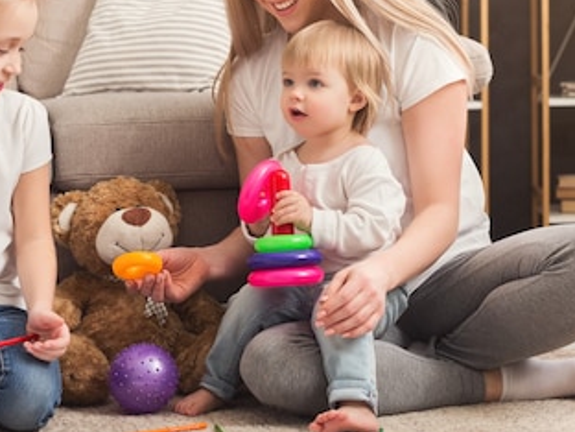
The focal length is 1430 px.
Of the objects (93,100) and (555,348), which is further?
(93,100)

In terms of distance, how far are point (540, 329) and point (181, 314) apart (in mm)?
632

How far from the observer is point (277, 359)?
203 cm

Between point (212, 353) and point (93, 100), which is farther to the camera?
point (93, 100)

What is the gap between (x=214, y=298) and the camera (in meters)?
2.52

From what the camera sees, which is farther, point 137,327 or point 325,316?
point 137,327

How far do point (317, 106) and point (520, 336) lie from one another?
441 millimetres

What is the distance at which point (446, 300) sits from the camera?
2152mm

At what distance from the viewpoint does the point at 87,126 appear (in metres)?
2.49

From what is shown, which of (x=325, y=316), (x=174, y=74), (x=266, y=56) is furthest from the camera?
(x=174, y=74)

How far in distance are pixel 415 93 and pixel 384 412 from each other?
0.47 meters

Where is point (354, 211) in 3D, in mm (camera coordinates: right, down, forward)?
(95, -7, 2038)

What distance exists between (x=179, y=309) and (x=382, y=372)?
0.47m

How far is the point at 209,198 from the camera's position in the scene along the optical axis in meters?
2.54

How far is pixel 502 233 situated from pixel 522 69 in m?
0.49

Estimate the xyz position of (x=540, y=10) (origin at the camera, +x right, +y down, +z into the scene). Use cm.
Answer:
(71, -58, 403)

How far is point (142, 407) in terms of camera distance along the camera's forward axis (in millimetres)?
2111

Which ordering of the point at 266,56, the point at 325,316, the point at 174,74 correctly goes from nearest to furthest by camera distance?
the point at 325,316 → the point at 266,56 → the point at 174,74

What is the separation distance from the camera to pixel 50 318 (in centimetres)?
201

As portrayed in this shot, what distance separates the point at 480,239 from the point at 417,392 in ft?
0.97

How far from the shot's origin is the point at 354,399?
195cm

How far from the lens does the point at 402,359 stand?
2079 mm

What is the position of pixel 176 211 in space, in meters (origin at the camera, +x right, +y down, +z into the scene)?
(-0.19, -0.01, 2.43)
